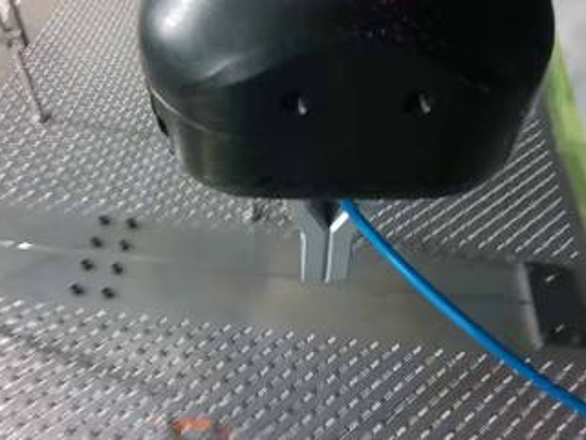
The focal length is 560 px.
Is the spot at (81, 153) at a shallower depth than the spot at (114, 396)? Write 1 for yes and 0 for no. Answer: 0
what's the real distance the spot at (81, 290) to the spot at (114, 396)
A rough figure will do. Tell me briefly. Answer: Roughly 12 cm in a straight line.
In this picture, how far from the camera is the spot at (6, 65)? A rough figure will do. Tell me briefly. Answer: Approximately 76 cm.
I need the actual distance from the spot at (110, 285) to the spot at (81, 153), not the on-screen one. A rough figure will do. Answer in a sentence. Answer: I'd say 20 cm.
What distance separates the spot at (110, 285) from the camera? A rough figure will do. Tell me briefly. Answer: About 55 cm from the camera.
i need the depth for the spot at (429, 211)
A rough figure will do. Answer in a sentence. Answer: It's roughly 64 cm from the lens.
From where this photo was taken, how far away is the spot at (81, 290)? A rough figure will do. Tell me briefly. Answer: About 54 cm from the camera.
